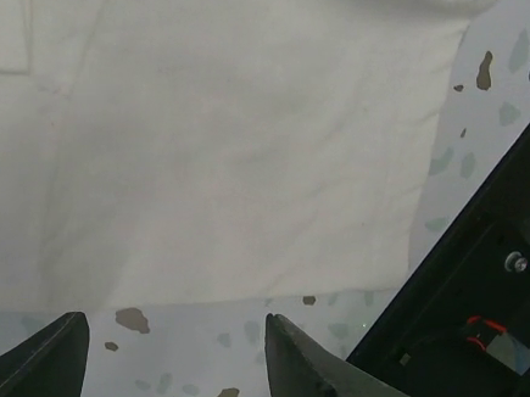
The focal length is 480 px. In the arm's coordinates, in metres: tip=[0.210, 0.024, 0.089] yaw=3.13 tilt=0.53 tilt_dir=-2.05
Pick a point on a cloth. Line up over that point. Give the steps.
Cloth: pixel (213, 130)
Going straight down, the gripper lands at: (136, 233)
Error right in the image ≈ 0.037 m
Error up in the image ≈ 0.046 m
Image right, in the arm's axes = (cos(yaw), sin(yaw)) = (cos(3.13), sin(3.13)) = (-1.000, 0.012)
Image up, in the arm's axes = (-sin(yaw), cos(yaw)) = (-0.012, -1.000)
Move = error right * image right + error up * image up = 0.037 * (-1.000, 0.012) + 0.046 * (-0.012, -1.000) = (-0.038, -0.046) m
New position = tip + move = (0.210, 0.024) + (-0.038, -0.046) = (0.172, -0.022) m
Distance to move = sqrt((-0.038)^2 + (-0.046)^2) = 0.060 m
Lined up already (within 0.02 m)? 0.060 >= 0.02, so no
